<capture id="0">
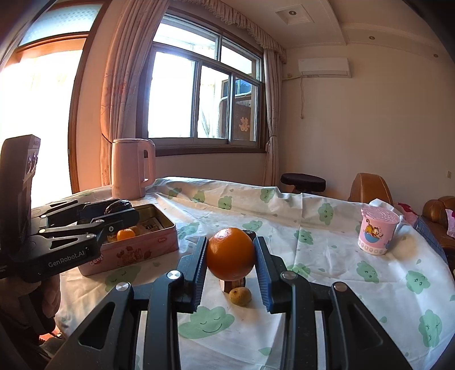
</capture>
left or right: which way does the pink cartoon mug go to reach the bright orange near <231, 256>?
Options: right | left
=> left
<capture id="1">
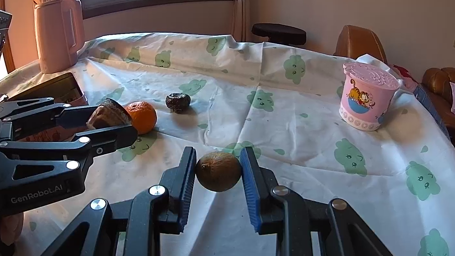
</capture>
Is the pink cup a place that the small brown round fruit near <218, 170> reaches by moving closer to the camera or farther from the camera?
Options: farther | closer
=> farther
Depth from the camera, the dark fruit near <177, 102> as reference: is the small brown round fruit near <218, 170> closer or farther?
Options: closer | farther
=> closer
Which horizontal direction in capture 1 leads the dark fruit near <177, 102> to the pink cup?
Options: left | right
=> right
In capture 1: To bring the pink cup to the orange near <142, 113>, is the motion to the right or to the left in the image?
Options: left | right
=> left
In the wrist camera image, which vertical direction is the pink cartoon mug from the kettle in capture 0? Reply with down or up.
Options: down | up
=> down
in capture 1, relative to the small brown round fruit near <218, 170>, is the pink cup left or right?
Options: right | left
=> right
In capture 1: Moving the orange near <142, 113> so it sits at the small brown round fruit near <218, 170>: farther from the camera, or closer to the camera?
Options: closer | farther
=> closer
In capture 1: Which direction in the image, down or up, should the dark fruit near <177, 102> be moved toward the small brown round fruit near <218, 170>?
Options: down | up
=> down
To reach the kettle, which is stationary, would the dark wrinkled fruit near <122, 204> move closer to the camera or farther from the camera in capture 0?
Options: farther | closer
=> farther
